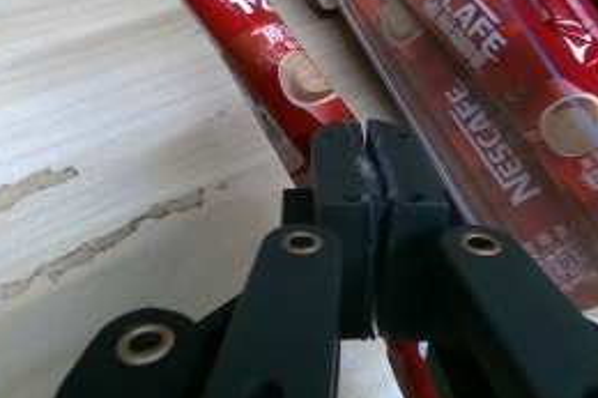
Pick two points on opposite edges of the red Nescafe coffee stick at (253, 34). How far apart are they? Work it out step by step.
Physical size ≈ 1.5 cm
Edges: (224, 54), (279, 17)
Apparent size = √((279 − 224)² + (54 − 17)²) = 66 px
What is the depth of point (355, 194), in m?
0.079
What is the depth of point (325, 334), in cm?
5.4
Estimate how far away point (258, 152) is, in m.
0.163
